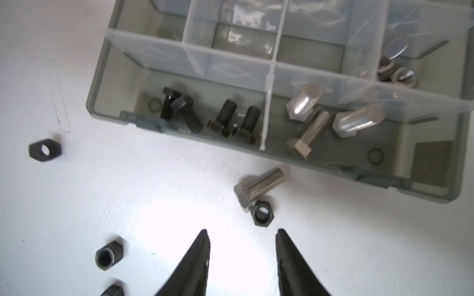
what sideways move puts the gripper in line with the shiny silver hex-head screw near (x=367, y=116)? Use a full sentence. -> Compared with the fingertips, the shiny silver hex-head screw near (x=367, y=116) sits off to the side by 9.9 cm to the right.
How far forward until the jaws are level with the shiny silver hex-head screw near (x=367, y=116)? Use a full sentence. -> Along the gripper's pointing direction, the shiny silver hex-head screw near (x=367, y=116) lies ahead of the fingertips by 6.4 cm.
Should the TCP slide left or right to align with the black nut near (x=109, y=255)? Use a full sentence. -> To line up with the black nut near (x=109, y=255), the gripper must shift left.
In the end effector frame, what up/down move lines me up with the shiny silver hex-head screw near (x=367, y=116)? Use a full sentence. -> In the gripper's frame, the shiny silver hex-head screw near (x=367, y=116) sits relative to its pointing line, up or down, at 4.9 cm up.
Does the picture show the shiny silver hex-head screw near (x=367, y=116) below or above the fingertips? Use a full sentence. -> The shiny silver hex-head screw near (x=367, y=116) appears above the fingertips in the picture.
